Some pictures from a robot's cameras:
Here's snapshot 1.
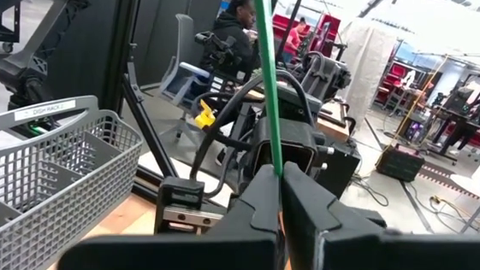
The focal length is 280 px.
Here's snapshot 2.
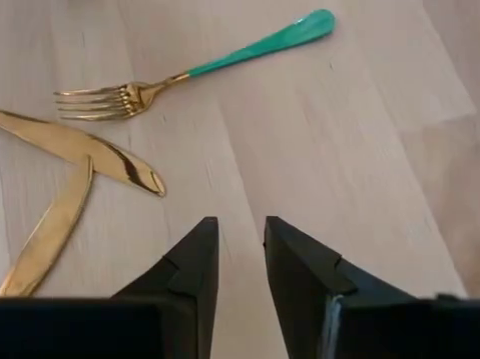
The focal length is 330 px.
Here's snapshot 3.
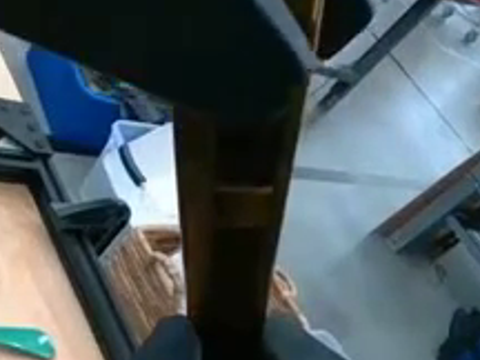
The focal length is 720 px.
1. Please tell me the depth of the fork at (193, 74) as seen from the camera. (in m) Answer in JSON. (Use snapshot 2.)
{"estimate_m": 0.20}
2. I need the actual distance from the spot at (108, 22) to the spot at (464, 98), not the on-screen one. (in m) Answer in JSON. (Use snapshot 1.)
{"estimate_m": 5.48}
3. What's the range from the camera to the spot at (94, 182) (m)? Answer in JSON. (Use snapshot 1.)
{"estimate_m": 0.43}
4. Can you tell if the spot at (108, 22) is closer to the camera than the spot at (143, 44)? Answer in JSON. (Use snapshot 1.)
{"estimate": true}
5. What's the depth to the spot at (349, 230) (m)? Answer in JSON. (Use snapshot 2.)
{"estimate_m": 0.18}
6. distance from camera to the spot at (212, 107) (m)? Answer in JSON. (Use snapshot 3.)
{"estimate_m": 0.08}
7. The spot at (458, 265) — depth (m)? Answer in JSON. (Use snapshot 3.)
{"estimate_m": 3.34}
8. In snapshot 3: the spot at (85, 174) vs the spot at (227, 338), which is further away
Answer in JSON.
{"estimate": "spot at (85, 174)"}
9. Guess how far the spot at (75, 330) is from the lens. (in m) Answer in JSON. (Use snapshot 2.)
{"estimate_m": 0.03}
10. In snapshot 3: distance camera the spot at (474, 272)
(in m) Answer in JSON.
{"estimate_m": 3.28}
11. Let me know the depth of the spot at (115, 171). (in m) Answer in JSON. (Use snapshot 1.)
{"estimate_m": 0.49}
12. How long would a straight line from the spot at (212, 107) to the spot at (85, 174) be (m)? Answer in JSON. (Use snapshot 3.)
{"estimate_m": 2.05}
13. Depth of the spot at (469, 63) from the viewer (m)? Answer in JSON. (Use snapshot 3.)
{"estimate_m": 4.64}
